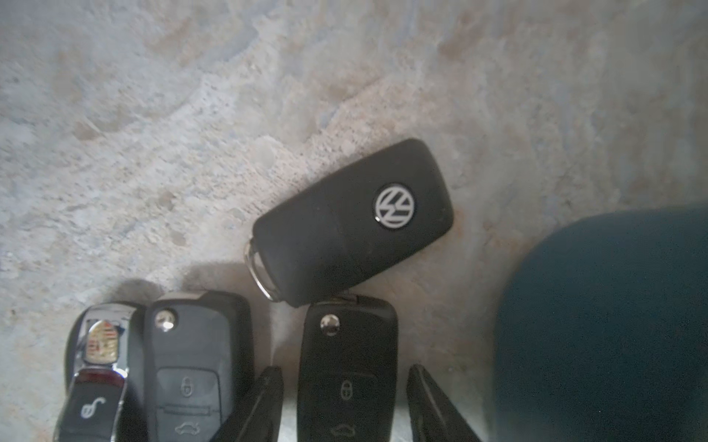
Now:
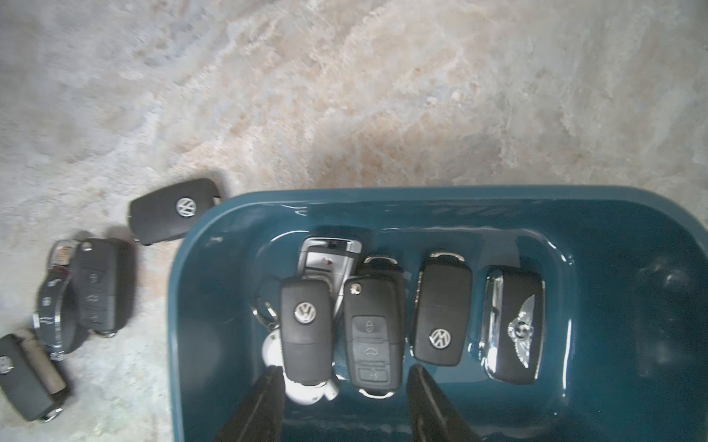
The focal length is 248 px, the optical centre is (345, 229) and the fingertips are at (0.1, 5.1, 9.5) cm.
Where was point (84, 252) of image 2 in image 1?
[160, 333]
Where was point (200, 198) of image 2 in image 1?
[420, 185]
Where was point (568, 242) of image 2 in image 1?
out of view
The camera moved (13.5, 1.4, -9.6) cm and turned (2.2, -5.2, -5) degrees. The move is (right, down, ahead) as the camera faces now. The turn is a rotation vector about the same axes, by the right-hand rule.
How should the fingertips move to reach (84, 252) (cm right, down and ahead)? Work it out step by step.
Match in image 1: (160, 333)
Lens distortion: small
With the camera's turn undone = (160, 333) rotated by (-2.2, 5.2, 5) degrees = (182, 323)
Disparity in x = 182 - 84 = 98 px
Pixels from centre = 182 - 345 = -163 px
Depth = (focal length × move right - pixels from centre × move ahead) / disparity = (248 × 13.5 - (-163) × (-9.6)) / 98 = (3348 - 1564.8) / 98 = 1783.2 / 98 = 18.2 cm
Right of the camera ≈ -19.2 cm
Down from the camera ≈ 1.5 cm
Offset = (right, down, depth) - fingertips = (-19.2, 1.5, 18.2) - (0.1, 5.1, 9.5) = (-19.3, -3.6, 8.7) cm
Would the fingertips close on that exact spot? no
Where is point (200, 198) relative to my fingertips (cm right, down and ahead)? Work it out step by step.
Match in image 1: (420, 185)
Lens distortion: small
With the camera's turn undone = (420, 185) rotated by (-2.2, 5.2, 5) degrees = (448, 201)
Disparity in x = 448 - 200 = 248 px
Pixels from centre = 448 - 345 = 103 px
Depth = (focal length × move right - pixels from centre × move ahead) / disparity = (248 × 13.5 - 103 × (-9.6)) / 248 = (3348 - (-988.8)) / 248 = 4336.8 / 248 = 17.5 cm
Right of the camera = (x - centre x) × depth / focal length = (200 - 345) × 17.5 / 248 = -10.2 cm
Down from the camera = (y - centre y) × depth / focal length = (198 - 229) × 17.5 / 248 = -2.2 cm
Offset = (right, down, depth) - fingertips = (-10.2, -2.2, 17.5) - (0.1, 5.1, 9.5) = (-10.3, -7.3, 8.0) cm
Would the fingertips close on that exact spot? no
